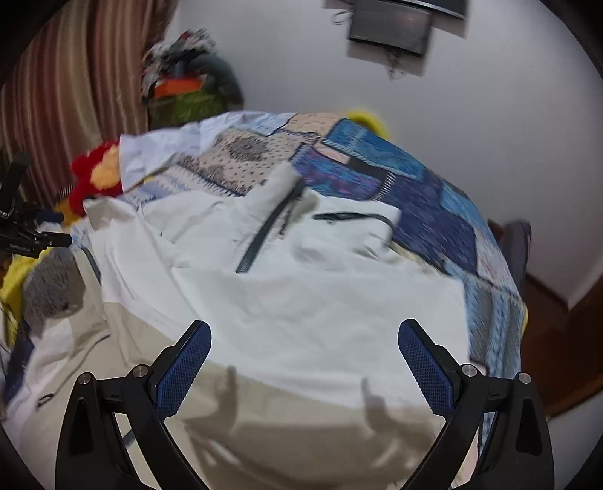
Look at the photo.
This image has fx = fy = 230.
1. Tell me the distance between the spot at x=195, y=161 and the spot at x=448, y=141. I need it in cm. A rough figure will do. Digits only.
121
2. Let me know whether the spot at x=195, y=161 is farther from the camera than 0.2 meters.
Yes.
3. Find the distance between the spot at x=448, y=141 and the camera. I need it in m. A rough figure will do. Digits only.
0.97
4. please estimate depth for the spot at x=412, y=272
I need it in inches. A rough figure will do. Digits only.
8
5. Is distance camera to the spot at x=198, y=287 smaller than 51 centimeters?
Yes.
